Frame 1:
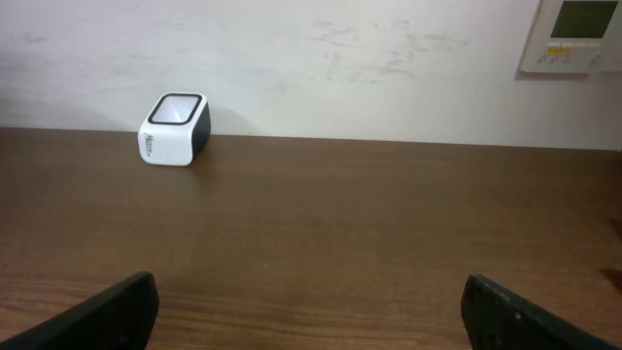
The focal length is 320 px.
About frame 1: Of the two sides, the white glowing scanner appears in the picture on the left.
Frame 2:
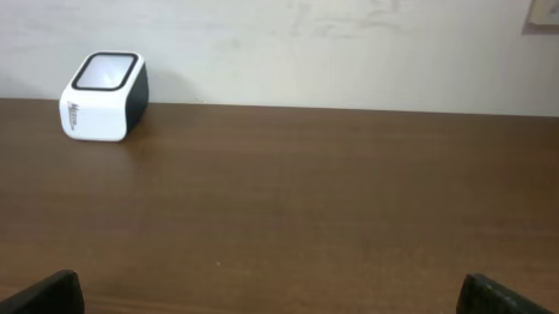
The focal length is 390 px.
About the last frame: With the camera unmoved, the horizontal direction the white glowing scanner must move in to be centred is right.
